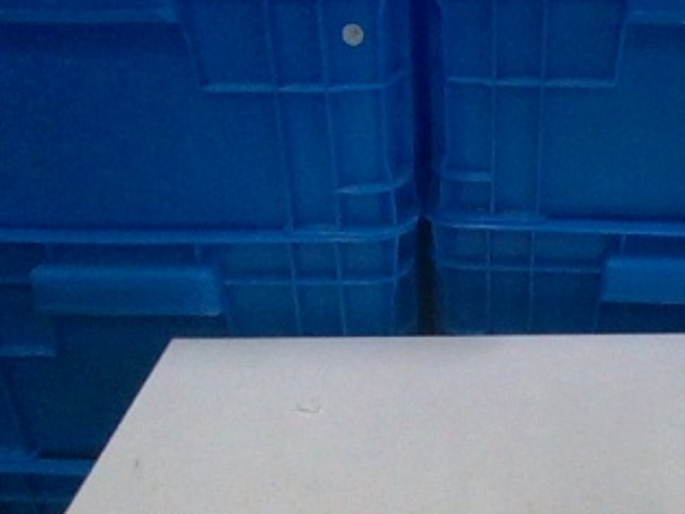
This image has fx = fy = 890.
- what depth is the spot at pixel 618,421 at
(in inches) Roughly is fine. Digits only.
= 16
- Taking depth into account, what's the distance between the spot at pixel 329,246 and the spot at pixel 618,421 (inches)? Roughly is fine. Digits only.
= 7
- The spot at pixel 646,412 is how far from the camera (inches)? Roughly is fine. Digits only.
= 17
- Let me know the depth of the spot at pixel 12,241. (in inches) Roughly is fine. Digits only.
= 20
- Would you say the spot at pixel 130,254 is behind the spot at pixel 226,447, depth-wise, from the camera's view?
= yes
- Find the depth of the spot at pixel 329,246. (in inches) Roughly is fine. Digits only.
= 20
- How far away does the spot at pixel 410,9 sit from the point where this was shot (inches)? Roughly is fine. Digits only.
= 19
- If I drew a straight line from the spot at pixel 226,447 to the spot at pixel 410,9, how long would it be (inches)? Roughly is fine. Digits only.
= 10
